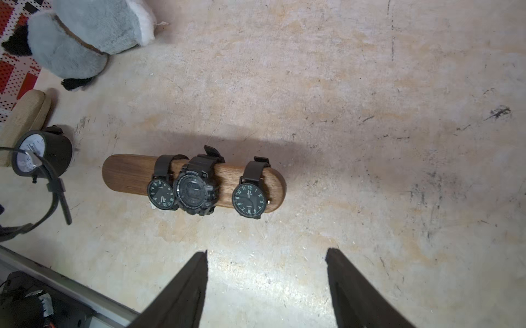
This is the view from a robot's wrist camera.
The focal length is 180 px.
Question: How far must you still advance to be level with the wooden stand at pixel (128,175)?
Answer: 14.9 centimeters

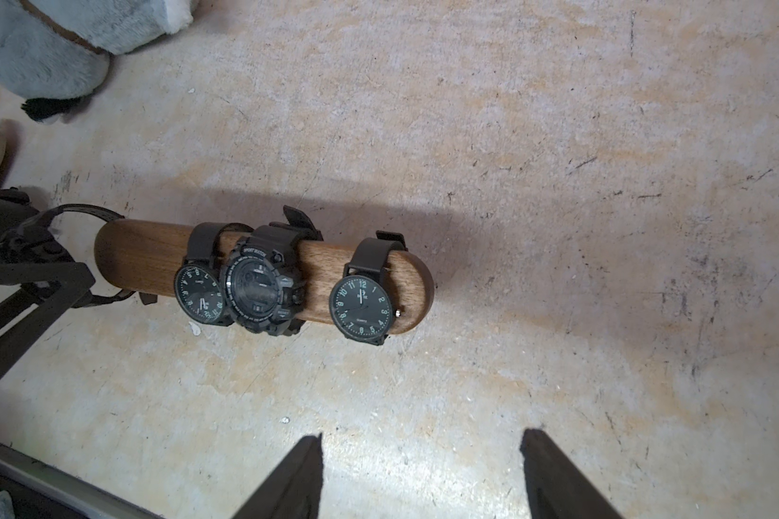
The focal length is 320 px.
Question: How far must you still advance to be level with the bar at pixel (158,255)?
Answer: 14.3 centimeters

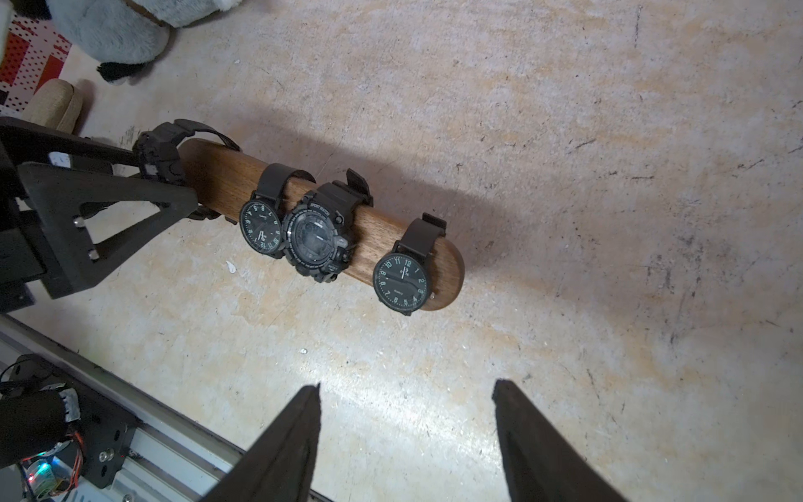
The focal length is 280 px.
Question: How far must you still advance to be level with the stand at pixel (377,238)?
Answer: 11.7 centimeters

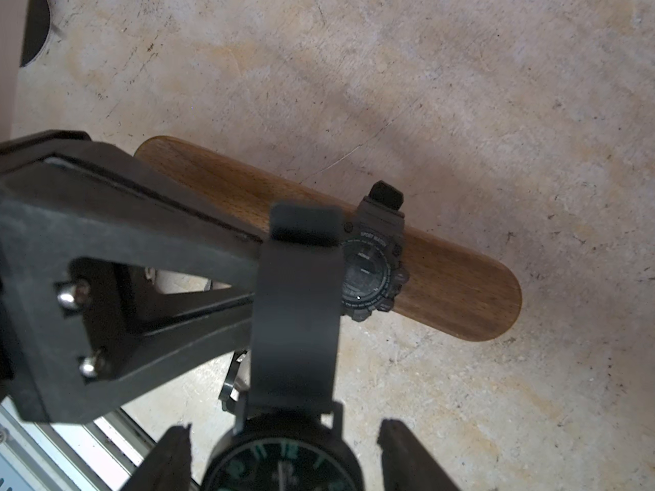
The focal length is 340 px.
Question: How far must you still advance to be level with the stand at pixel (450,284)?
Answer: 11.3 centimeters

